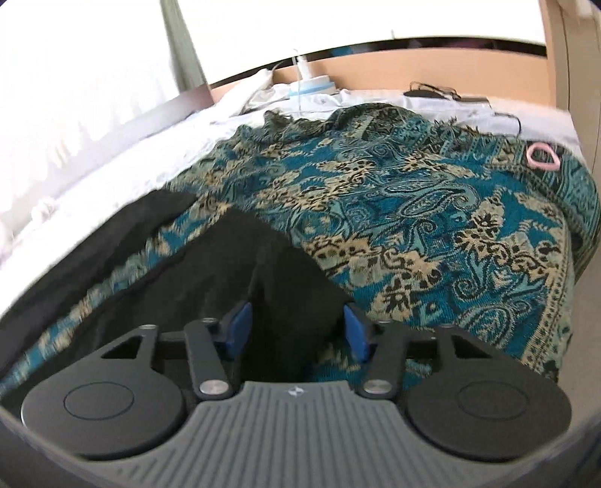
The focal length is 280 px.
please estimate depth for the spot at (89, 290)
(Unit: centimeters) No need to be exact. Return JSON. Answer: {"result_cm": 29}
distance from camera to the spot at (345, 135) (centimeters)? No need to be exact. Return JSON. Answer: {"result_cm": 38}
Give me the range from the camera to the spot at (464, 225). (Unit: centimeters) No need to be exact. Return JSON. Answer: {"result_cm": 19}
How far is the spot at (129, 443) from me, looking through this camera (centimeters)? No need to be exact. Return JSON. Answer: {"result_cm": 3}
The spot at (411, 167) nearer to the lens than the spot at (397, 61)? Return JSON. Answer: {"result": true}
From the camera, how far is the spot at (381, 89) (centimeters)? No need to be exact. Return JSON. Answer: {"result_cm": 68}
